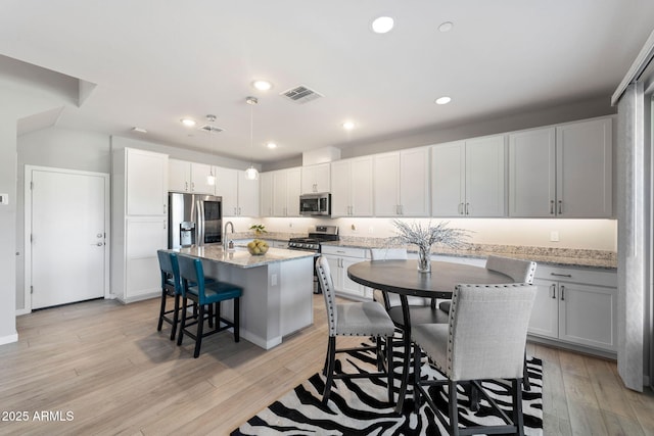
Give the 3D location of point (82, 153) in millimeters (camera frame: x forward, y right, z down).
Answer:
(4320, -3849, -1013)

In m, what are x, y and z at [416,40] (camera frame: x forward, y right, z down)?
(2.08, 0.68, -1.35)

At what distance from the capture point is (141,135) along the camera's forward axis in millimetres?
4562

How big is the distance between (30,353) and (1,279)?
2.81ft

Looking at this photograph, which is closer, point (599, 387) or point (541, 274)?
point (599, 387)

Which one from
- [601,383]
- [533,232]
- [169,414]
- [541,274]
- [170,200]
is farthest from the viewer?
[170,200]

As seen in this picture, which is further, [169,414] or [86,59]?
[86,59]

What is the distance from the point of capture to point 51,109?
3291 mm

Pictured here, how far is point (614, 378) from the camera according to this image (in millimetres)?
2363

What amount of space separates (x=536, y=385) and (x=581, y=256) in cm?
176

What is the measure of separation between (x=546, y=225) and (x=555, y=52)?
80.7 inches

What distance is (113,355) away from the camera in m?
2.69

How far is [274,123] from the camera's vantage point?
12.9 ft

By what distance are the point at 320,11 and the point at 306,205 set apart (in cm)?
383

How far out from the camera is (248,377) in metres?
2.37

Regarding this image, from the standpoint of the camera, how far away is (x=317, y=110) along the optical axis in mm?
3482

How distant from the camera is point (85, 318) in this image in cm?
368

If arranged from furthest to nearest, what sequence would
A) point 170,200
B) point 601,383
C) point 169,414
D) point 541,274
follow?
point 170,200 > point 541,274 > point 601,383 > point 169,414

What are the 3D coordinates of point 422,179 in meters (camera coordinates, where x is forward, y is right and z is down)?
(4.10, 1.43, -0.58)

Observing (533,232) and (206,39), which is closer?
(206,39)

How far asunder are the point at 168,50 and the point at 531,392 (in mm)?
3997

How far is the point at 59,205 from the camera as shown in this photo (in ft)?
13.5

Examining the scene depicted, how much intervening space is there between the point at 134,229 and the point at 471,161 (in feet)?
16.7
